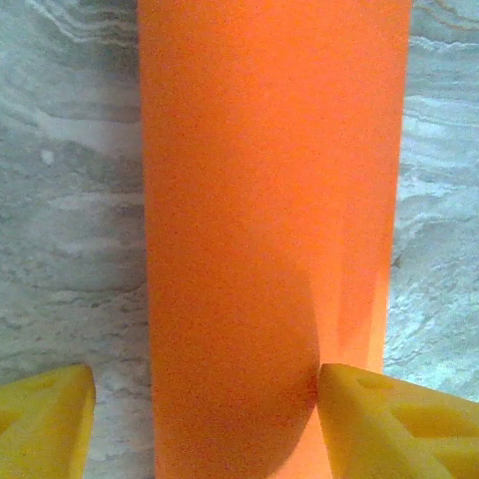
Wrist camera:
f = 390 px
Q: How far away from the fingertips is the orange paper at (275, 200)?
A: about 4.7 centimetres
